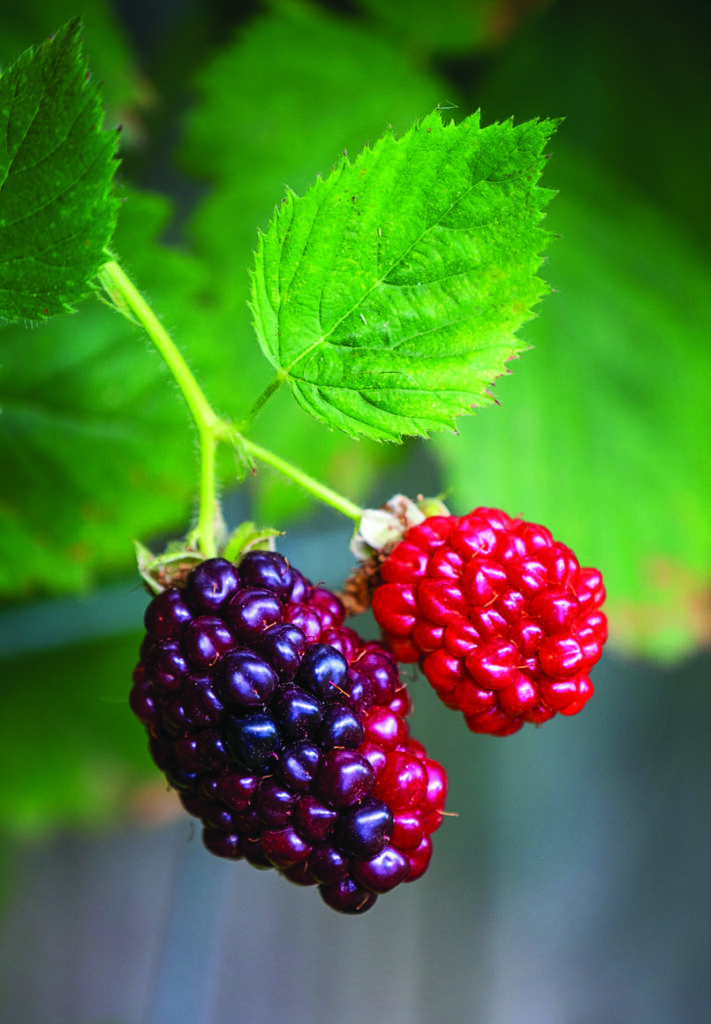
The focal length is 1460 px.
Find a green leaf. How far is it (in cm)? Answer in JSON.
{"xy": [406, 278], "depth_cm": 10.8}
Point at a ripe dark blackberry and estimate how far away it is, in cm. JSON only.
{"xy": [287, 732], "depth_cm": 10.4}
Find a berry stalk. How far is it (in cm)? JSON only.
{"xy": [303, 479], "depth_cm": 11.2}
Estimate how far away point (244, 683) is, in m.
0.102
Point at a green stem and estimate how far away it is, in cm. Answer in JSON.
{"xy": [187, 389], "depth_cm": 11.2}
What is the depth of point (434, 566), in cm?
11.0
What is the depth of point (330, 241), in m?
0.108
